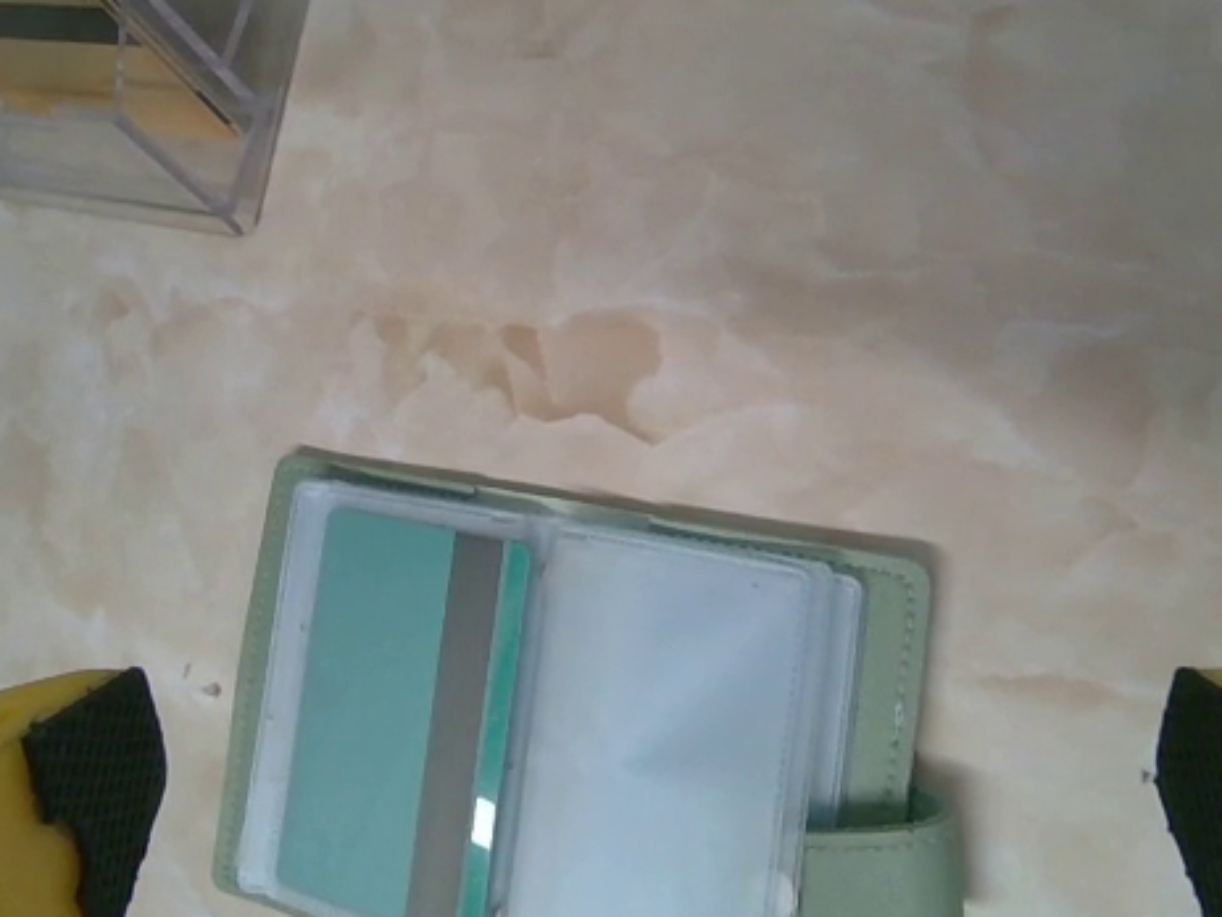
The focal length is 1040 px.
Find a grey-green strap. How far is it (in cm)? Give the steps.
Pixel: (880, 886)
Edges: (804, 869), (962, 869)
Span in the image = 962 − 804 = 158 px
Physical span ≈ 2.8 cm
Depth = focal length × physical span / span in the image = 1040 × 2.8 / 158 = 18.4 cm
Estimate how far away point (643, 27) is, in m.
0.237
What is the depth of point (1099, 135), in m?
0.196
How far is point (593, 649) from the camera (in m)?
0.213
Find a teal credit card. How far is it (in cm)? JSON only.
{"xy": [420, 610], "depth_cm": 23.0}
